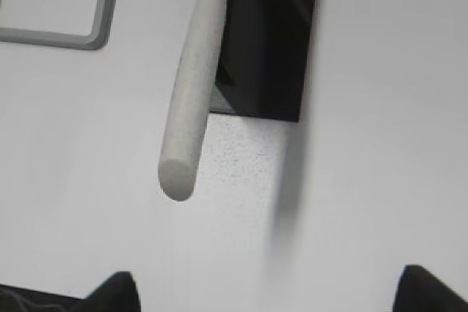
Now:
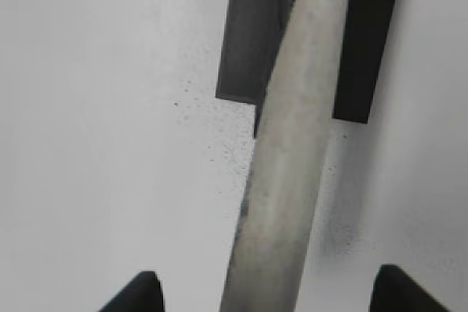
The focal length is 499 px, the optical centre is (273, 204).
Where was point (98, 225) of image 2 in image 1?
[121, 203]
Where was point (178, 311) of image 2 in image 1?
[172, 267]
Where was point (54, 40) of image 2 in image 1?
[107, 86]
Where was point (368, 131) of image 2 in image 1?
[301, 128]
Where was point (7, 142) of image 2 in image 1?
[70, 149]
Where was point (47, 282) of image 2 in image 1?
[81, 248]
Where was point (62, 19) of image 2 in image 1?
[113, 74]
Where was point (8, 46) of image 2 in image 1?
[79, 91]
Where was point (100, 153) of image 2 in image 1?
[127, 153]
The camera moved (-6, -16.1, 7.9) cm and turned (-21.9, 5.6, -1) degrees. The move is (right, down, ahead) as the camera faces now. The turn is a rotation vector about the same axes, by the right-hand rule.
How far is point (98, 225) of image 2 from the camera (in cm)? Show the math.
Same point in image 1: (121, 203)
Lens distortion: small
With the camera's turn undone = (121, 203) rotated by (21.9, -5.6, 1) degrees = (52, -5)
Disparity in y = -5 - 225 = -230 px
Pixels from centre = -5 - 204 = -209 px
Depth = (focal length * move down - pixels from centre * move ahead) / disparity = (499 * (-16.1) - (-209) * 7.9) / (-230) = (-8033.9 - (-1651.1)) / (-230) = -6382.8 / (-230) = 27.8 cm
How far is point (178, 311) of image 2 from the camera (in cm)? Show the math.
Same point in image 1: (172, 267)
Lens distortion: small
With the camera's turn undone = (172, 267) rotated by (21.9, -5.6, 1) degrees = (117, 70)
Disparity in y = 70 - 311 = -241 px
Pixels from centre = 70 - 204 = -134 px
Depth = (focal length * move down - pixels from centre * move ahead) / disparity = (499 * (-16.1) - (-134) * 7.9) / (-241) = (-8033.9 - (-1058.6)) / (-241) = -6975.3 / (-241) = 28.9 cm
